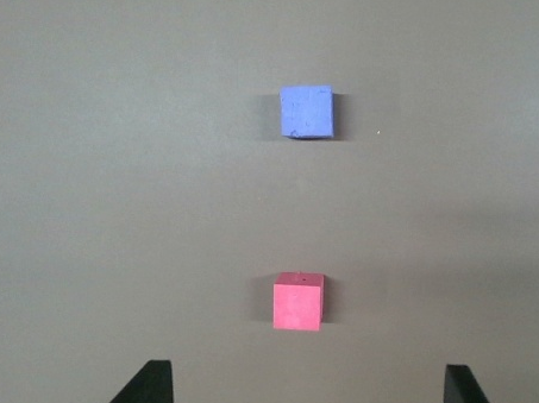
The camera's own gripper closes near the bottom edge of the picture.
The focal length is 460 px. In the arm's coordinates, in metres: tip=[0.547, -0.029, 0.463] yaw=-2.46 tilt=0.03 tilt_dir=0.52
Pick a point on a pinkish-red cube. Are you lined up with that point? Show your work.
Pinkish-red cube: at (299, 291)
Spot straight below the gripper: (340, 233)
Gap right in the image: about -0.052 m
Gap up in the image: about -0.067 m
Image right, in the arm's axes = (cos(yaw), sin(yaw)) = (cos(-2.46), sin(-2.46)) = (-0.777, -0.630)
Image up, in the arm's axes = (-sin(yaw), cos(yaw)) = (0.630, -0.777)
Move = gap right * image right + gap up * image up = -0.052 * (-0.777, -0.630) + (-0.067) * (0.630, -0.777) = (-0.002, 0.085) m
New position = tip + move = (0.547, -0.029) + (-0.002, 0.085) = (0.545, 0.056) m
Distance to move = sqrt((-0.002)^2 + 0.085^2) = 0.085 m
Lined up (within 0.02 m)? 0.085 >= 0.02, so no
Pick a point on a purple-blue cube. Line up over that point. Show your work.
Purple-blue cube: at (306, 104)
Spot straight below the gripper: (340, 233)
Gap right in the image: about -0.037 m
Gap up in the image: about 0.164 m
Image right, in the arm's axes = (cos(yaw), sin(yaw)) = (cos(-2.46), sin(-2.46)) = (-0.777, -0.630)
Image up, in the arm's axes = (-sin(yaw), cos(yaw)) = (0.630, -0.777)
Move = gap right * image right + gap up * image up = -0.037 * (-0.777, -0.630) + 0.164 * (0.630, -0.777) = (0.132, -0.104) m
New position = tip + move = (0.547, -0.029) + (0.132, -0.104) = (0.679, -0.133) m
Distance to move = sqrt(0.132^2 + (-0.104)^2) = 0.168 m
Lined up before the move (within 0.02 m)? 0.168 >= 0.02, so no
